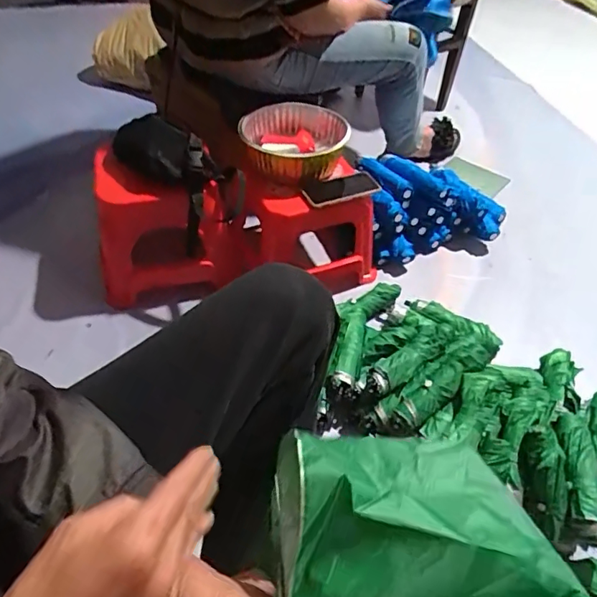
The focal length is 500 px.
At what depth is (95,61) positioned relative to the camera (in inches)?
72.25

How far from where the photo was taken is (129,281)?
108.5cm

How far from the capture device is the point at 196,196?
40.43 inches

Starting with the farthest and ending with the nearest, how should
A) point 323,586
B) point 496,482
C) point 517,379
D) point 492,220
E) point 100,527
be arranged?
1. point 492,220
2. point 517,379
3. point 496,482
4. point 323,586
5. point 100,527

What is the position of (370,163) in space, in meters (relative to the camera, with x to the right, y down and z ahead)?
(0.184, -0.346, 1.288)

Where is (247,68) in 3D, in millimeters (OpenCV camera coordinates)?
(-114, -512, 1123)

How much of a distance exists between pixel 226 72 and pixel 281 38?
0.491ft

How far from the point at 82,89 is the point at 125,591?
1.980 meters

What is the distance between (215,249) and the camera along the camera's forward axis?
43.15 inches

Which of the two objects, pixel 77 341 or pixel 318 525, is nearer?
pixel 318 525

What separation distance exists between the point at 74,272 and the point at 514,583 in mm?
1338

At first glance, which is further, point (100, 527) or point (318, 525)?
point (318, 525)

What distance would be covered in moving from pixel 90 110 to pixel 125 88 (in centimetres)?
16.2

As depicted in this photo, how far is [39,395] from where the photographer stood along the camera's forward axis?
0.433 meters

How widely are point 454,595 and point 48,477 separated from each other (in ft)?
0.988

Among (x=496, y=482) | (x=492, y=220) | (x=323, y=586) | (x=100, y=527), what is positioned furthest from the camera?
(x=492, y=220)

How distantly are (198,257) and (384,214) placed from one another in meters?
0.453

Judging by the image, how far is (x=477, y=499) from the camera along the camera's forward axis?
37.2cm

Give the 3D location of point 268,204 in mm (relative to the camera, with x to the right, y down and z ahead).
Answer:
(-63, -198, 1058)

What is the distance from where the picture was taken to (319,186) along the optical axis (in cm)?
109.4

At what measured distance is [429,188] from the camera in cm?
120.4

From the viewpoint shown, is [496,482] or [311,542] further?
[496,482]

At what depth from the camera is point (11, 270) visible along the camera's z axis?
47.36 inches
